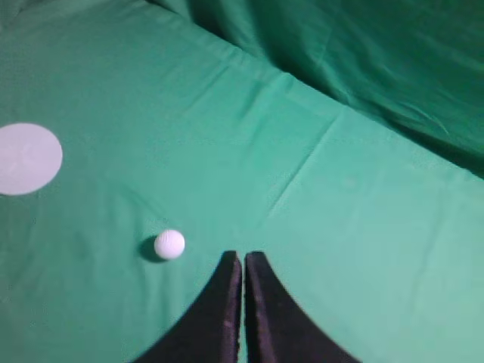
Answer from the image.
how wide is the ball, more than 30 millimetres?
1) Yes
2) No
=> 1
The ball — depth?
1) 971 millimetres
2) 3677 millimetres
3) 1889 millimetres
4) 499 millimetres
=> 4
